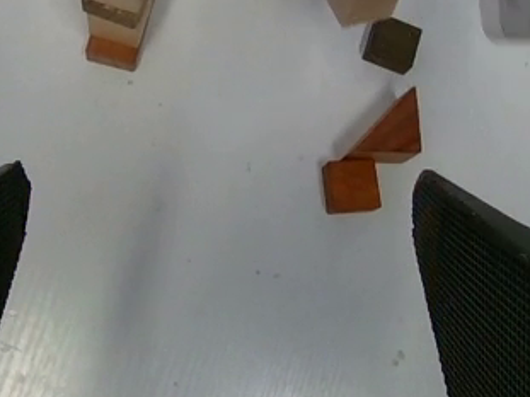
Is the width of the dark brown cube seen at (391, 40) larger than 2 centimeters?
Yep.
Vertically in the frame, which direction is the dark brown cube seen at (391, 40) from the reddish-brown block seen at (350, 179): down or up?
Up.
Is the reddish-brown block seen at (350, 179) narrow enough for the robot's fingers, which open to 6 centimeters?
Yep.
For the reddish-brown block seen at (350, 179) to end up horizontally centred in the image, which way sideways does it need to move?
Left.
